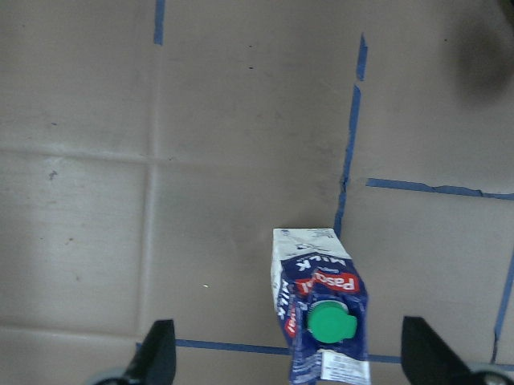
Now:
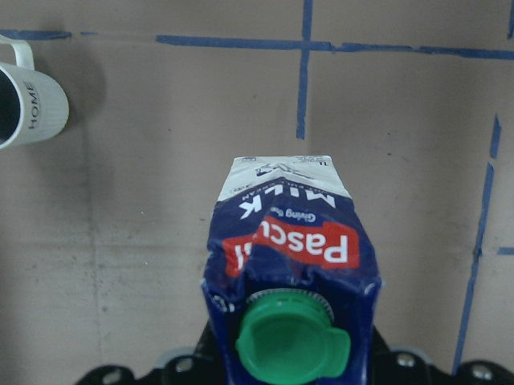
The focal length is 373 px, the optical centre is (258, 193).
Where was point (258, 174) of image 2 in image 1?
moved
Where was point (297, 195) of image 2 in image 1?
moved
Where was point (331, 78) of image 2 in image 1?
out of view
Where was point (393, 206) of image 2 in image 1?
[256, 124]
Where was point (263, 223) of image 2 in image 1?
moved
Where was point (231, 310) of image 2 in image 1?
moved
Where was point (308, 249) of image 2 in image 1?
moved
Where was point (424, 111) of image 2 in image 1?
[286, 24]
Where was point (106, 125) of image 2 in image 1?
out of view
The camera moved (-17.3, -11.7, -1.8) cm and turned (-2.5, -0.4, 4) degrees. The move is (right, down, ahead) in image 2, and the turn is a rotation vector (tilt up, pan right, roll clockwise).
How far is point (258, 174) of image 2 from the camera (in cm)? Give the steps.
In image 1: it moved, so can't triangulate
Depth by eye ≈ 22.3 cm
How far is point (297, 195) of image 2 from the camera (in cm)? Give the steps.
In image 1: it moved, so can't triangulate
Depth by eye ≈ 16.7 cm
